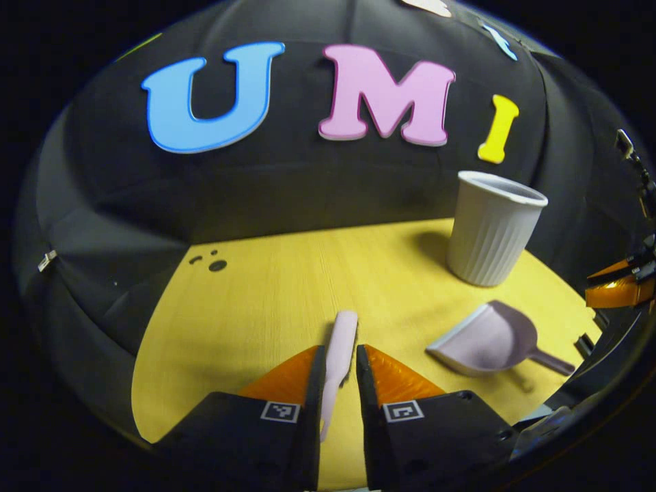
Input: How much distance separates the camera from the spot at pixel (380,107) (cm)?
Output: 35.7 centimetres
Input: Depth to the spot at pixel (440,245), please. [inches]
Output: 23.8 inches
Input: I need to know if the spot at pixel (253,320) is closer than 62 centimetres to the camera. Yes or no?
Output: yes
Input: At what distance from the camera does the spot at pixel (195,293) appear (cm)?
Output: 46.1 centimetres
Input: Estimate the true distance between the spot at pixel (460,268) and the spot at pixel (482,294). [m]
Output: 0.092 metres
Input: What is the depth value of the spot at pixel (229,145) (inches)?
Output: 15.1 inches
